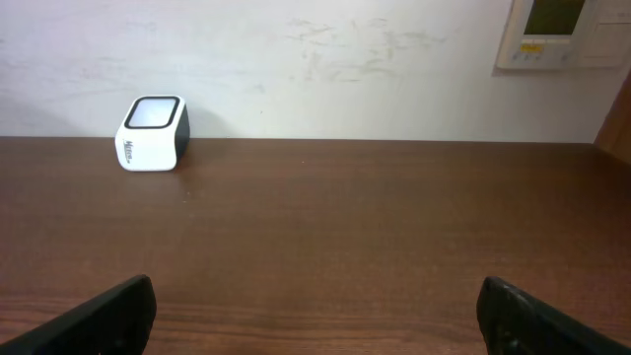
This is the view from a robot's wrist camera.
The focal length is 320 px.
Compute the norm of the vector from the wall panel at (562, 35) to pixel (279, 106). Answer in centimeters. 51.1 centimeters.
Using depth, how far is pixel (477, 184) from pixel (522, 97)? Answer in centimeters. 24.8 centimeters.
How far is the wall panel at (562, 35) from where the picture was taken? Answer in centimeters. 54.7 centimeters.
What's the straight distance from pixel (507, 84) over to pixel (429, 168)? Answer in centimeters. 23.7 centimeters.
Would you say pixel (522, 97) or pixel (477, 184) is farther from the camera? Pixel (522, 97).
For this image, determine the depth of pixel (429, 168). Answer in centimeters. 54.4 centimeters.
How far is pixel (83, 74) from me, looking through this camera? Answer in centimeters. 57.9 centimeters.
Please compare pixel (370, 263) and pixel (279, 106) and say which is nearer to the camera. Pixel (370, 263).
